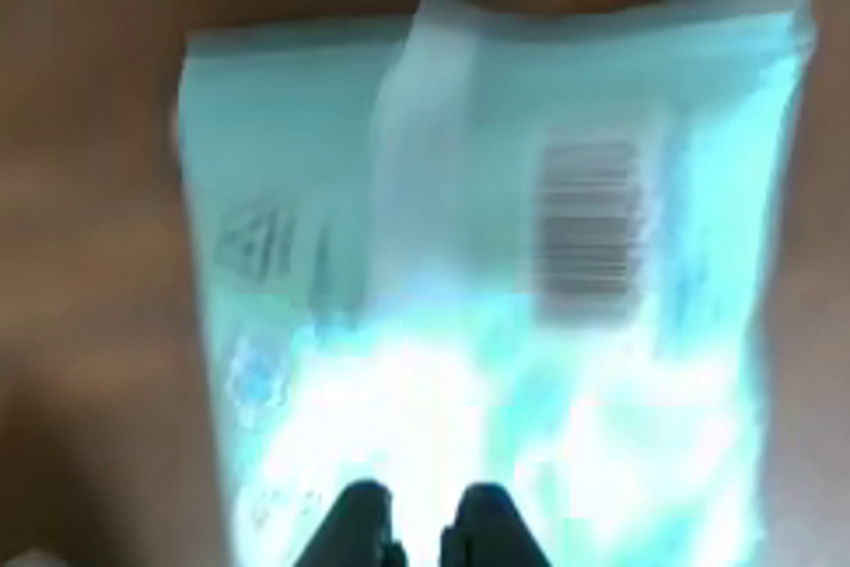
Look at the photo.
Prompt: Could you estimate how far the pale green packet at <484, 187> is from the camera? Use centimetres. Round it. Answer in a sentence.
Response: From where the picture was taken, the pale green packet at <484, 187> is about 14 cm away.

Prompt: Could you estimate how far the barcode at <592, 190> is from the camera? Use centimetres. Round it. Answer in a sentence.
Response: From where the picture was taken, the barcode at <592, 190> is about 14 cm away.

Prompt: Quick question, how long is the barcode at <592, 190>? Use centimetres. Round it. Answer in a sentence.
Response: Measured end to end, the barcode at <592, 190> is approximately 2 cm.

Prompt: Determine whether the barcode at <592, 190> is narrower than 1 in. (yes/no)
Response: Yes

